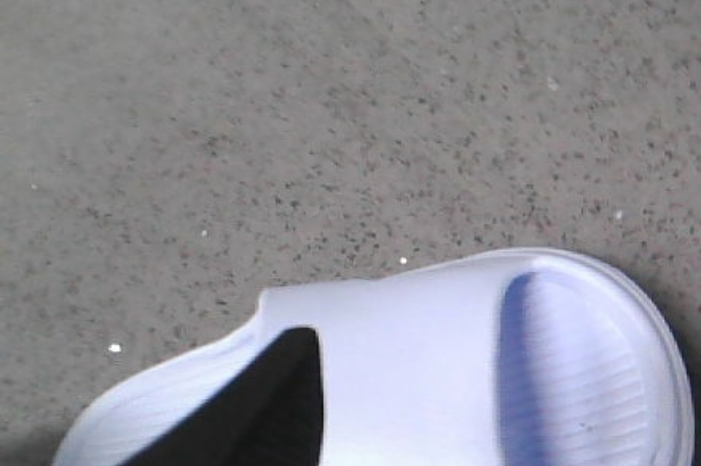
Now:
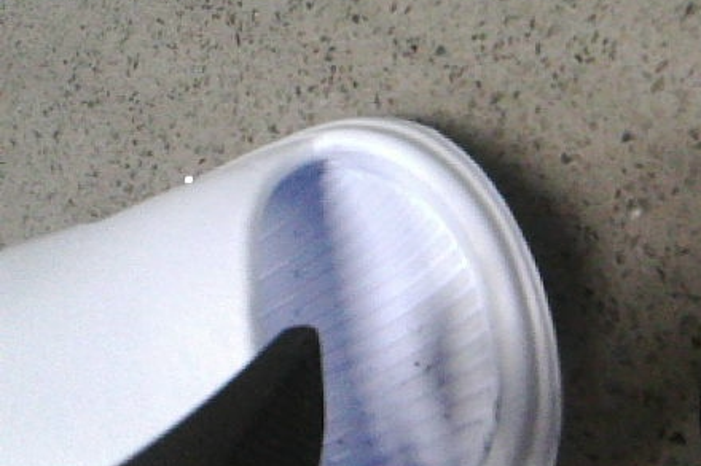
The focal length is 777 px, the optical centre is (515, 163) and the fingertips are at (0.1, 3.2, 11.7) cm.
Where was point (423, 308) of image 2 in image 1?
[593, 387]
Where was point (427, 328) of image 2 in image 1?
[594, 401]
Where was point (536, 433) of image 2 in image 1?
out of view
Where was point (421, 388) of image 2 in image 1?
[583, 441]
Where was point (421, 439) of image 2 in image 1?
out of view
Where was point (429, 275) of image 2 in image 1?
[602, 366]
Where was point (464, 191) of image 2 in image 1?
[644, 316]
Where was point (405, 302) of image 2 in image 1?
[578, 381]
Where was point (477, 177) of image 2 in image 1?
[651, 308]
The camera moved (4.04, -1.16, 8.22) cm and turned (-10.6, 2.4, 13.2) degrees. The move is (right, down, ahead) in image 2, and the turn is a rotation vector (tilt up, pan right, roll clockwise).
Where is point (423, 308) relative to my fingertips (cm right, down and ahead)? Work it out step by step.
In image 1: (593, 387)
Lens distortion: small
Without the rotation = (593, 387) rotated by (10.6, -2.4, -13.2) degrees = (590, 219)
Parallax in x = 590 − 423 = 167 px
Pixels from centre = 590 − 515 = 75 px
Depth = (focal length × move right − pixels from centre × move ahead) / parallax = (777 × 4.04 − 75 × 8.22) / 167 = (3139.08 − 616.5) / 167 = 2522.58 / 167 = 15.1 cm
Right of the camera = (x − centre x) × depth / focal length = (423 − 515) × 15.1 / 777 = -1.8 cm
Down from the camera = (y − centre y) × depth / focal length = (308 − 163) × 15.1 / 777 = 2.8 cm
Offset = (right, down, depth) − fingertips = (-1.8, 2.8, 15.1) − (0.1, 3.2, 11.7) = (-1.9, -0.4, 3.4) cm
Between the fingers? no
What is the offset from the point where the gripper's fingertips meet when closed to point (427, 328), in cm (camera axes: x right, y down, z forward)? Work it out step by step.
In image 1: (594, 401)
Lens distortion: small
Without the rotation = (594, 401) rotated by (10.6, -2.4, -13.2) degrees = (593, 232)
Parallax in x = 593 − 427 = 166 px
Pixels from centre = 593 − 515 = 78 px
Depth = (focal length × move right − pixels from centre × move ahead) / parallax = (777 × 4.04 − 78 × 8.22) / 166 = (3139.08 − 641.16) / 166 = 2497.92 / 166 = 15.0 cm
Right of the camera = (x − centre x) × depth / focal length = (427 − 515) × 15.0 / 777 = -1.7 cm
Down from the camera = (y − centre y) × depth / focal length = (328 − 163) × 15.0 / 777 = 3.2 cm
Offset = (right, down, depth) − fingertips = (-1.7, 3.2, 15.0) − (0.1, 3.2, 11.7) = (-1.8, 0.0, 3.3) cm
Between the fingers? no
